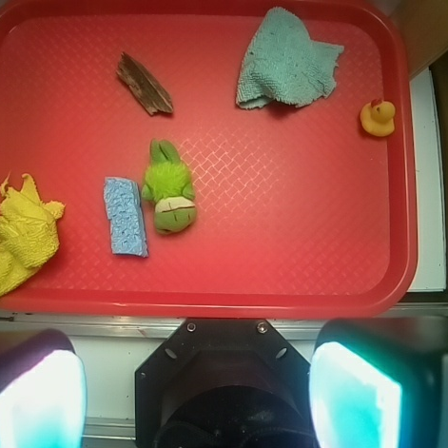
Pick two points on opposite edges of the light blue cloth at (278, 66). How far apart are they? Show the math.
Actual size ≈ 8.8 cm
Opposite edges: (247, 49), (328, 95)
Size in pixels = √((328 - 247)² + (95 - 49)²) = 93 px
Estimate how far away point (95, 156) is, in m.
0.29
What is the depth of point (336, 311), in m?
0.27
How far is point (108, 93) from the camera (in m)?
0.29
